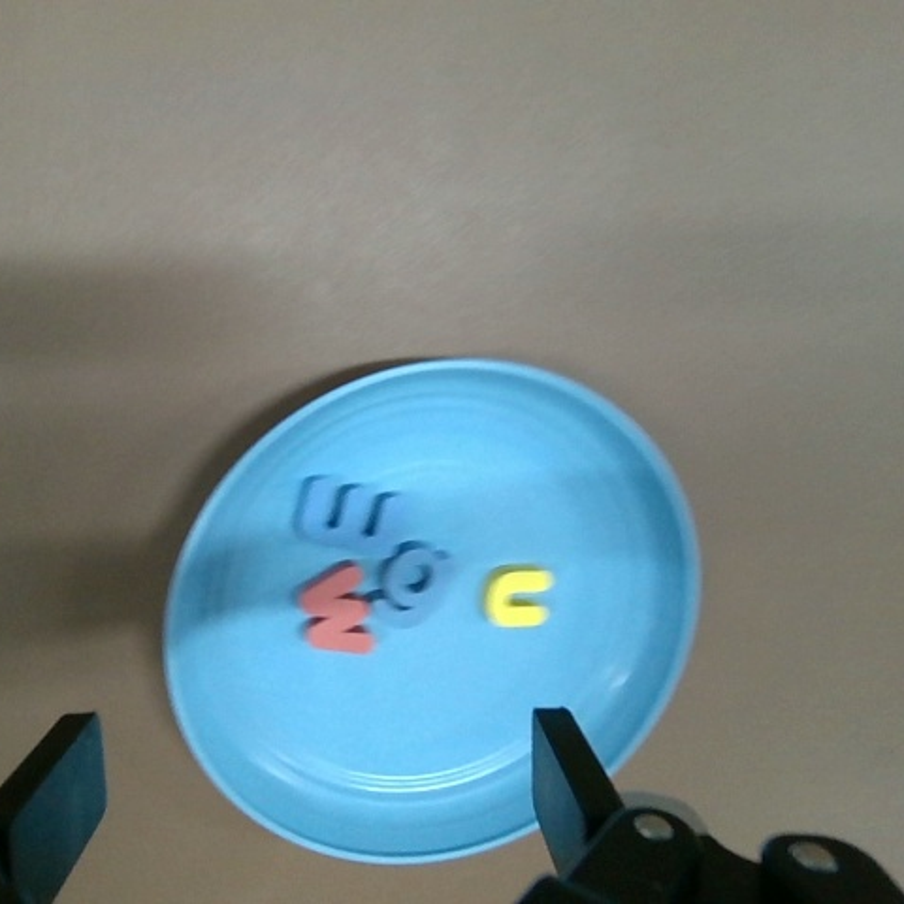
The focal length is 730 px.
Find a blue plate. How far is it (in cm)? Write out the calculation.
Position in the image: (452, 550)
Endpoints: (206, 768), (655, 448)
Size in pixels = √((655 − 206)² + (768 − 448)²) = 551 px
Physical size ≈ 19.7 cm
Depth = focal length × physical size / size in pixels = 730 × 19.7 / 551 = 26.1 cm
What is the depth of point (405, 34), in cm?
23.7
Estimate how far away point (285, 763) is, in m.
0.279
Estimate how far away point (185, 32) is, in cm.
22.5
